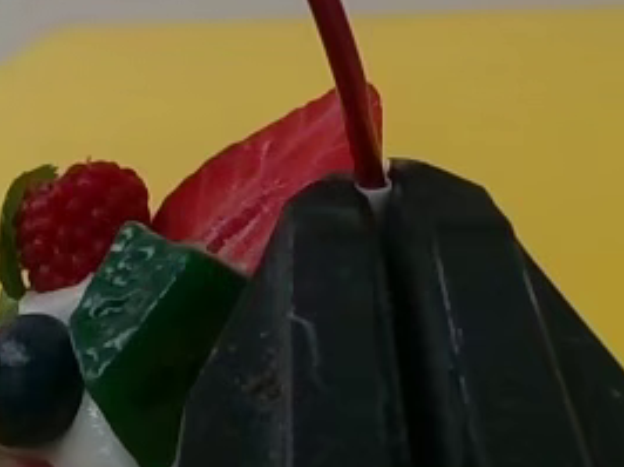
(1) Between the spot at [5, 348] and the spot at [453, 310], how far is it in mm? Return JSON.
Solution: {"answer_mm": 66}
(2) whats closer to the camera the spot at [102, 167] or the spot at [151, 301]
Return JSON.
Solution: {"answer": "spot at [151, 301]"}
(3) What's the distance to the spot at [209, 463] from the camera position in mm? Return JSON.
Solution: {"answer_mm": 65}
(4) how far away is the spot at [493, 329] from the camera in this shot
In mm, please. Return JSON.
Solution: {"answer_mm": 70}
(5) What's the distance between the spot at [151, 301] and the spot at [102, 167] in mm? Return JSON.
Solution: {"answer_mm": 31}
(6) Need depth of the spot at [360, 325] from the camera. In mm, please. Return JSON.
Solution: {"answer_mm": 69}
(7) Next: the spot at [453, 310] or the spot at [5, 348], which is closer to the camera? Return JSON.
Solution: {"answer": "spot at [453, 310]"}
